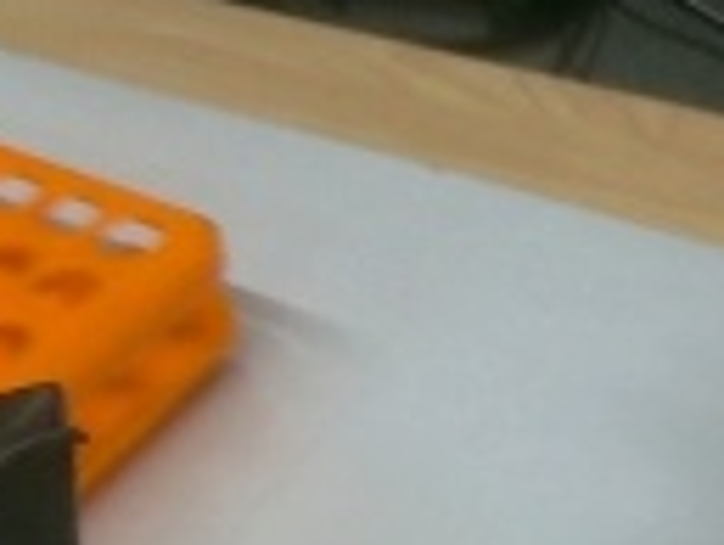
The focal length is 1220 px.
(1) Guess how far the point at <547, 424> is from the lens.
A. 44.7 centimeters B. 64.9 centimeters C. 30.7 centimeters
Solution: C. 30.7 centimeters
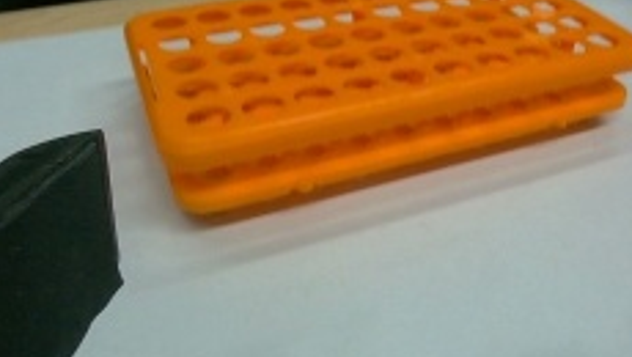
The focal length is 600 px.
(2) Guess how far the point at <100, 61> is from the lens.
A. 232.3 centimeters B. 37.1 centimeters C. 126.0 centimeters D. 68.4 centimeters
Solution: B. 37.1 centimeters
